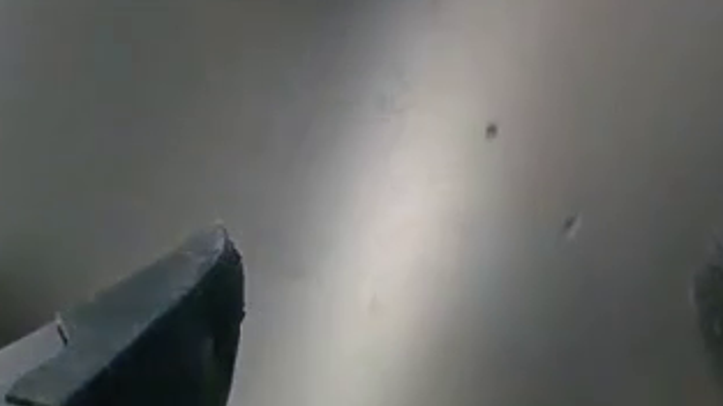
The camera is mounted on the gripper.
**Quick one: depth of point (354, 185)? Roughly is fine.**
286 mm.

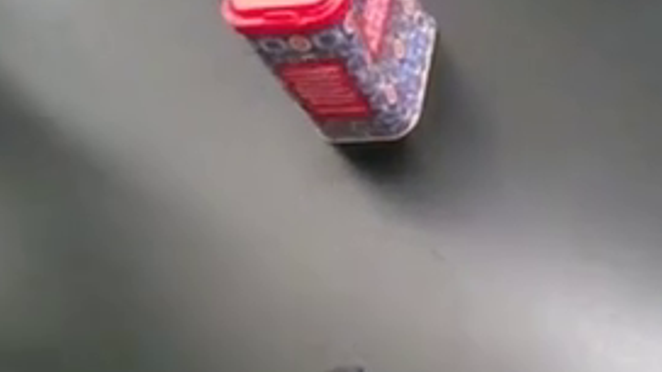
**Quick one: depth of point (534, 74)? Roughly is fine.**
332 mm.

